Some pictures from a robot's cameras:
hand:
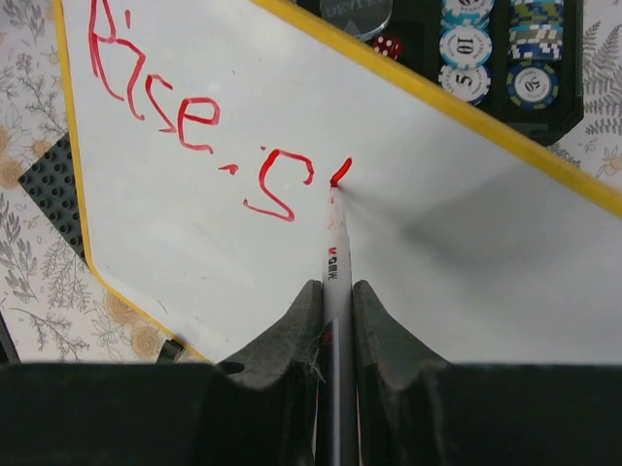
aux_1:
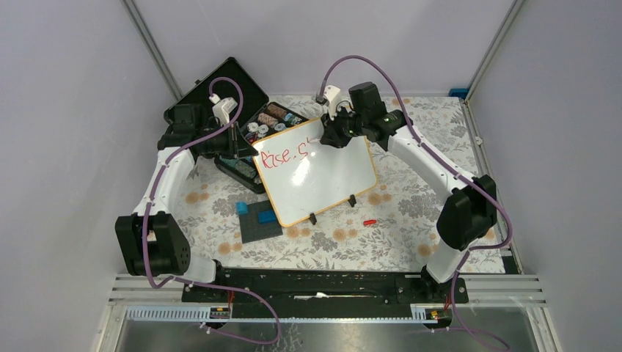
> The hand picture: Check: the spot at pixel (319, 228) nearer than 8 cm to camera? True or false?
false
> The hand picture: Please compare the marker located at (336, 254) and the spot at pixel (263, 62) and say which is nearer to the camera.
the marker located at (336, 254)
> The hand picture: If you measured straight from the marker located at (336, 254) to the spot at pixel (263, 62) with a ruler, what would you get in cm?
around 8.5 cm
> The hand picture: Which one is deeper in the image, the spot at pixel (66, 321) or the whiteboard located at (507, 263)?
the spot at pixel (66, 321)
